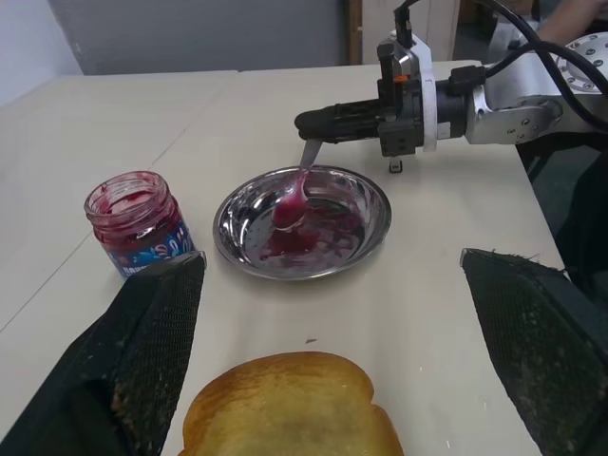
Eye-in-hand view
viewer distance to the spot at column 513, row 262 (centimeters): 8.2
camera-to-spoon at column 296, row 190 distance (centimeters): 33.6
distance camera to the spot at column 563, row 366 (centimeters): 6.4
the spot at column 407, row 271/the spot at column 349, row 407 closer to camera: spot at column 349, row 407
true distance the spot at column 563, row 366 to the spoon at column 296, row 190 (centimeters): 28.2
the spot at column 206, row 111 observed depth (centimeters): 53.6
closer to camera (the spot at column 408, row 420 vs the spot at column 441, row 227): spot at column 408, row 420
